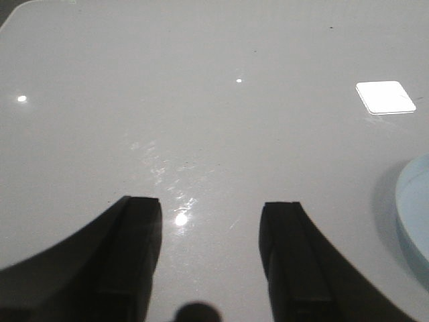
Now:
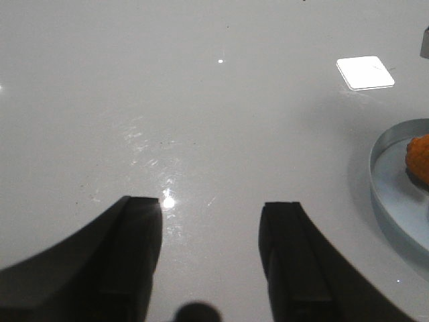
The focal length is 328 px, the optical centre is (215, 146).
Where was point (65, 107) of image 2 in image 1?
[88, 123]
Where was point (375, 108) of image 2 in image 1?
[397, 134]
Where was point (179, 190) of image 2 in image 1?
[199, 210]
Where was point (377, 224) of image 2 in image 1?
[402, 254]
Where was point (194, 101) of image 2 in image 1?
[215, 121]
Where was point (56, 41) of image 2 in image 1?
[81, 58]
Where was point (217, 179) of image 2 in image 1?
[237, 200]
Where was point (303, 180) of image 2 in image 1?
[325, 205]
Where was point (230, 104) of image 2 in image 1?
[250, 125]
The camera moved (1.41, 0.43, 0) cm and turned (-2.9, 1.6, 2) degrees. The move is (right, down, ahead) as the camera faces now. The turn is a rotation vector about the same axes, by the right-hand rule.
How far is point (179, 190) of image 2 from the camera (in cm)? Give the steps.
Match in image 1: (199, 210)
Lens distortion: small
Corrected for the turn = (199, 210) rotated by (2.9, -1.6, -2) degrees = (192, 194)
Disparity in x = 192 - 179 = 13 px
Pixels from centre = 192 - 215 = -23 px
Depth = (focal length * move right - pixels from centre * move ahead) / disparity = (328 * 1.41 - (-23) * 0) / 13 = (462.48 - 0) / 13 = 462.48 / 13 = 35.6 cm
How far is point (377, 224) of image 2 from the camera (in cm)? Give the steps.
Match in image 1: (402, 254)
Lens distortion: small
Corrected for the turn = (402, 254) rotated by (2.9, -1.6, -2) degrees = (391, 228)
Disparity in x = 391 - 377 = 14 px
Pixels from centre = 391 - 215 = 176 px
Depth = (focal length * move right - pixels from centre * move ahead) / disparity = (328 * 1.41 - 176 * 0) / 14 = (462.48 - 0) / 14 = 462.48 / 14 = 33.0 cm
